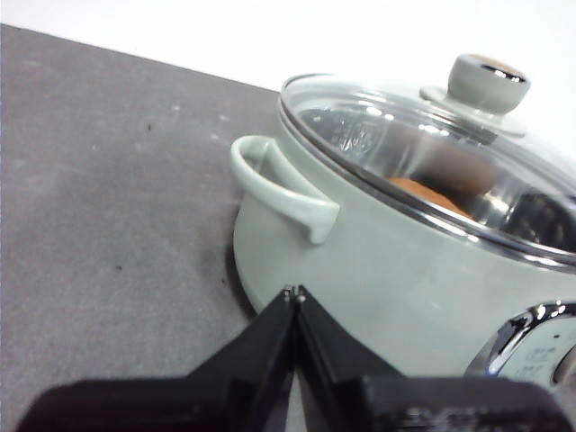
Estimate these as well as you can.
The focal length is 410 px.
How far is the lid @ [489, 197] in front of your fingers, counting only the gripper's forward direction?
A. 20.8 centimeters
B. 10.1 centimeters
A. 20.8 centimeters
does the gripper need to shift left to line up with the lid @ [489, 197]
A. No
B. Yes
A. No
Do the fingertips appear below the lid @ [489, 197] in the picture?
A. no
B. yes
B. yes
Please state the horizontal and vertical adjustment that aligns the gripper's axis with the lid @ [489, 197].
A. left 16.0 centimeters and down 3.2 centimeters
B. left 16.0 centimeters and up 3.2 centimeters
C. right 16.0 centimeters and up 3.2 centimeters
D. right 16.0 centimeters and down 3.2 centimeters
D. right 16.0 centimeters and down 3.2 centimeters
